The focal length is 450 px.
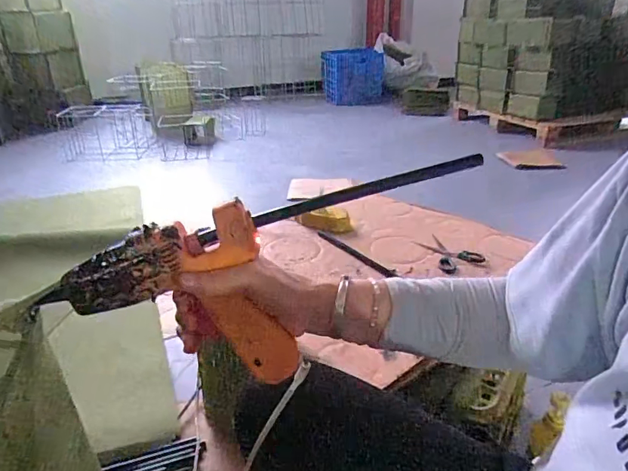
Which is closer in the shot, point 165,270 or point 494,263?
point 165,270

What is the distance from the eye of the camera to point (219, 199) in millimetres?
2858

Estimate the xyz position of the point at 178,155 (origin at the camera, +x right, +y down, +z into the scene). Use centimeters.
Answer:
(-76.1, -44.9, 254.3)

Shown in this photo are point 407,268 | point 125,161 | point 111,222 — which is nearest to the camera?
point 407,268

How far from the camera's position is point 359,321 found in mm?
403

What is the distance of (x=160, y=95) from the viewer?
8.748 ft

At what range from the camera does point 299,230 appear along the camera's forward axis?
3.397 ft

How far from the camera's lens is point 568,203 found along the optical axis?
2333 millimetres

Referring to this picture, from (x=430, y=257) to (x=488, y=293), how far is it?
471 mm

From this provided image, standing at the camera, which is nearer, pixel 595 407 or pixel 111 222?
pixel 595 407

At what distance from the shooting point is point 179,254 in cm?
35.5

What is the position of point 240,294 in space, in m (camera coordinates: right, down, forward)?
(-0.059, 0.048, 0.366)

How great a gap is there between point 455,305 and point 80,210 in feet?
5.665

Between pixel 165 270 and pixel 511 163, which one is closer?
pixel 165 270

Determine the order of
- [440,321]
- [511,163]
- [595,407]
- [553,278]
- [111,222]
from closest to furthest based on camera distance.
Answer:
[595,407]
[553,278]
[440,321]
[111,222]
[511,163]

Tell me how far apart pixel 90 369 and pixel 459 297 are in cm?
83.4

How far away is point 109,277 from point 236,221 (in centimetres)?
10.9

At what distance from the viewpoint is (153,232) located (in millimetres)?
358

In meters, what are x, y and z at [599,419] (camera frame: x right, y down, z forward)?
(0.175, 0.113, 0.278)

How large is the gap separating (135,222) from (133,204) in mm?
89

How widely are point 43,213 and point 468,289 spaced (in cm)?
173.0

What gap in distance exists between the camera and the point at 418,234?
982mm

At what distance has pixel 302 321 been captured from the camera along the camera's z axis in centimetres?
39.2
